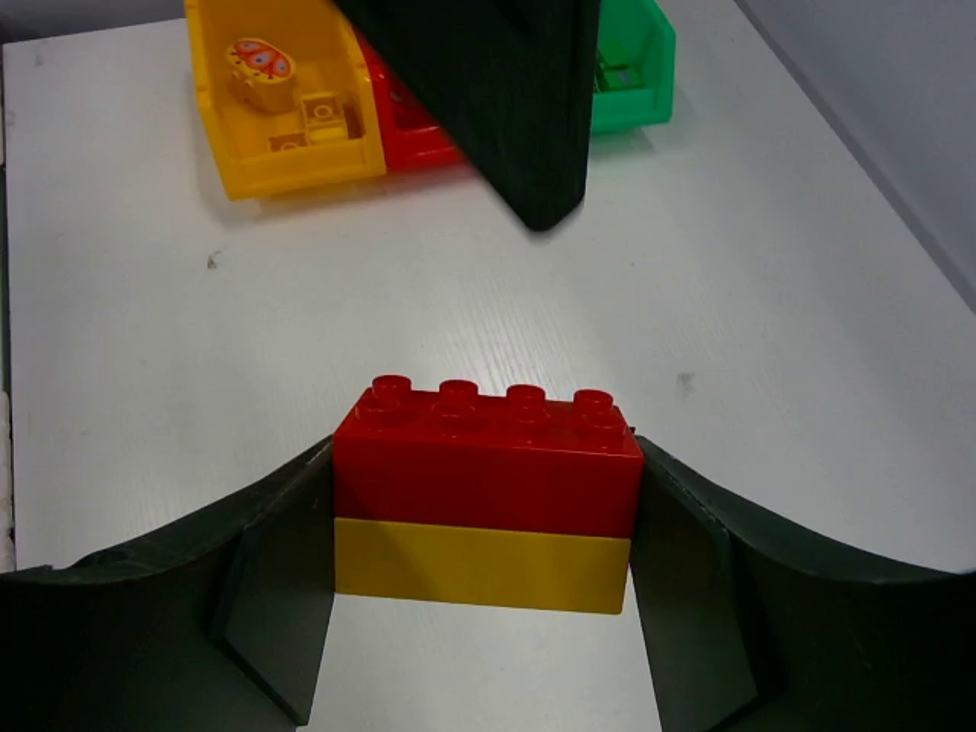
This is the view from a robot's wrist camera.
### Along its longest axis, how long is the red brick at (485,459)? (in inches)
2.5 in.

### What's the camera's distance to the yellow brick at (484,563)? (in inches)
4.9 in.

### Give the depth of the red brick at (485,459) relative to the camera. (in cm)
12.1 cm.

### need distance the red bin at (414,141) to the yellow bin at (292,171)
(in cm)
9.3 cm.

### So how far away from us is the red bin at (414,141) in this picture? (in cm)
45.4 cm.

